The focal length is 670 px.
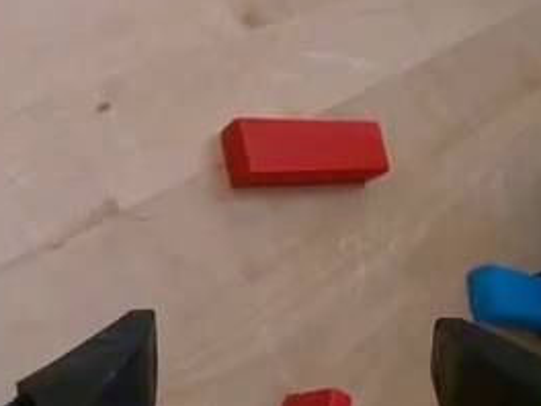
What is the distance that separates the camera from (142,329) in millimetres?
97

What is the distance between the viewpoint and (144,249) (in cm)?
23.9

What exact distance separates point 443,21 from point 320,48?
0.346 ft

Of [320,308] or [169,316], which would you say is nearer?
[169,316]

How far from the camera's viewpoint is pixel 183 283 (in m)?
0.243

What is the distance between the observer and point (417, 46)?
37.0cm

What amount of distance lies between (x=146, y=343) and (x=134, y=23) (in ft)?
0.669

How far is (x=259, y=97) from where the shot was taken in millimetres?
294

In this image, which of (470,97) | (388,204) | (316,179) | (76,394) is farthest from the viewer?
(470,97)

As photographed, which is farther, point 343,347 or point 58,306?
point 343,347

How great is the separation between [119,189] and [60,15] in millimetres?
72

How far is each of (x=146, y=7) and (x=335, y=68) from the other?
98mm

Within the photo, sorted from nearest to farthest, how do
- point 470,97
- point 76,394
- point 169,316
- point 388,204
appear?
point 76,394 → point 169,316 → point 388,204 → point 470,97

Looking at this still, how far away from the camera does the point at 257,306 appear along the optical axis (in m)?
0.257

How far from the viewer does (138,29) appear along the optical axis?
27.0 centimetres

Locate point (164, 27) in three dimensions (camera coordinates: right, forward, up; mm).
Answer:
(-44, 278, 73)

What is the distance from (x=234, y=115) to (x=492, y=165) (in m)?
0.165

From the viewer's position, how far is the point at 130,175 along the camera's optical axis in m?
0.246

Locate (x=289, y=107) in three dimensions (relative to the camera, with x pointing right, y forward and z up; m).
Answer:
(0.008, 0.302, 0.043)

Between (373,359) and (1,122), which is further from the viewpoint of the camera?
(373,359)

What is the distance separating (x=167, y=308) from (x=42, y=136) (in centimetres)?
7.5

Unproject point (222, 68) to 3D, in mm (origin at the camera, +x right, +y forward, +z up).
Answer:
(-21, 289, 58)

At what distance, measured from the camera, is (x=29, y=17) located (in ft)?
0.804
